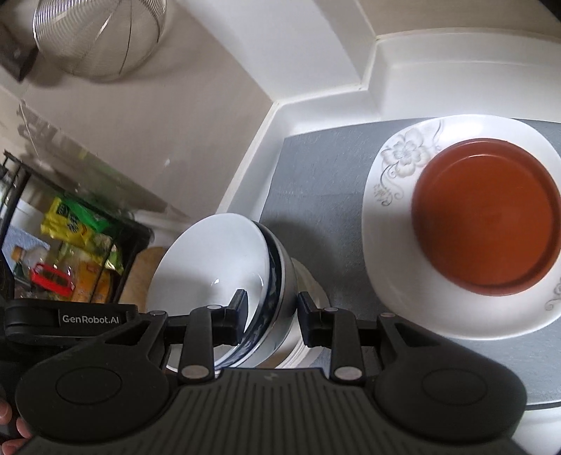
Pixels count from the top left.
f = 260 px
Q: From where this photo was taken, how far away is the orange plate located at [487, 217]? In centimetres, please.
A: From where the picture was taken, the orange plate located at [487, 217] is about 17.7 cm away.
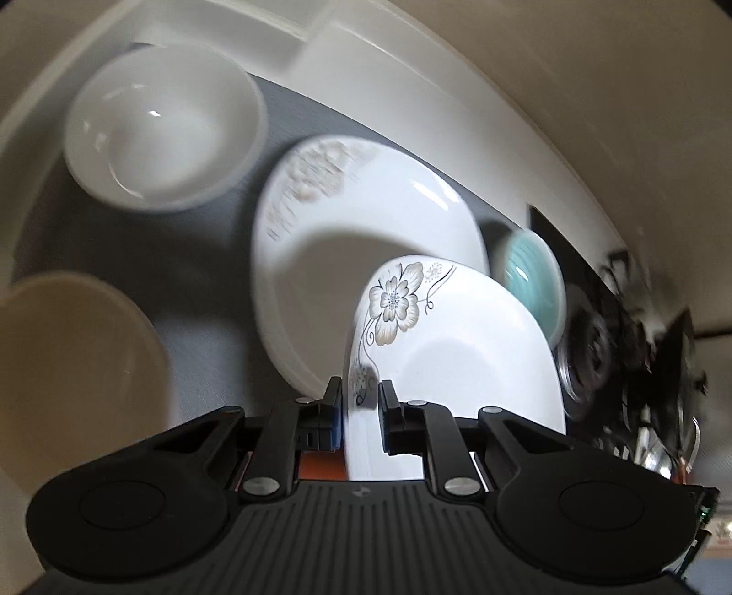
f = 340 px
Q: From where this photo was taken, how far away is the larger plate located at [320, 238]? In centimetres, please.
A: From where the picture was taken, the larger plate located at [320, 238] is about 24.0 cm away.
